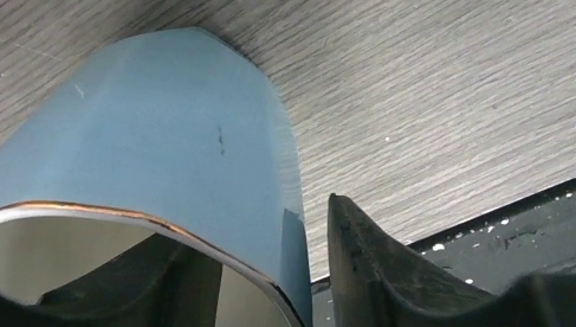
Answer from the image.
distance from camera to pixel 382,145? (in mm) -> 206
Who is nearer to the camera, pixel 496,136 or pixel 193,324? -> pixel 193,324
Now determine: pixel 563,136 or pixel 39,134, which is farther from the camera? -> pixel 563,136
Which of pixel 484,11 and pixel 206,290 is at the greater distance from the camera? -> pixel 484,11
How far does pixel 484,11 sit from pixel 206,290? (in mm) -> 131
